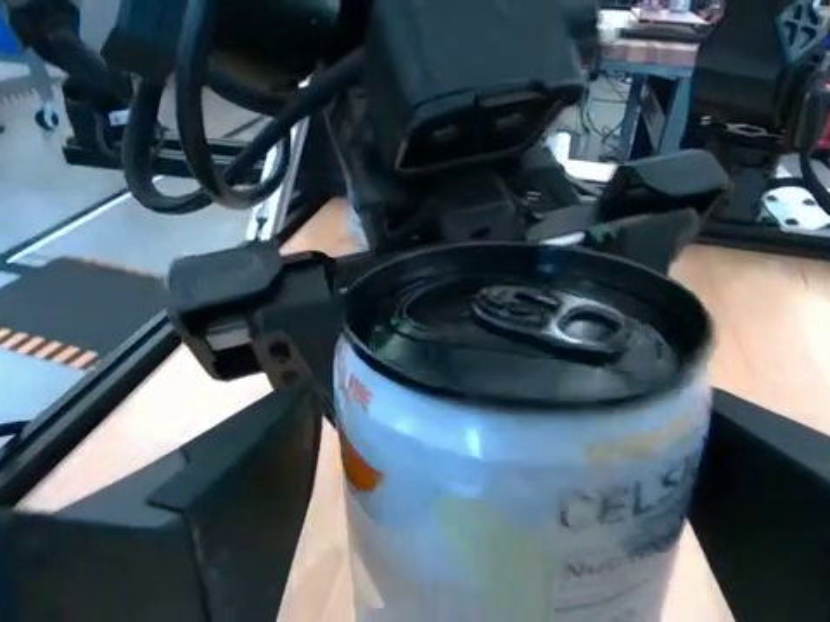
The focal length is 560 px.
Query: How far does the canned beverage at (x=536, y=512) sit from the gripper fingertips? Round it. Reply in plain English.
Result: From the fingertips, the distance to the canned beverage at (x=536, y=512) comes to 4 cm.
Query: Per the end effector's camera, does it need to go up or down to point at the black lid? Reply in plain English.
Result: The gripper, to aim squarely at the black lid, must move in the image up.
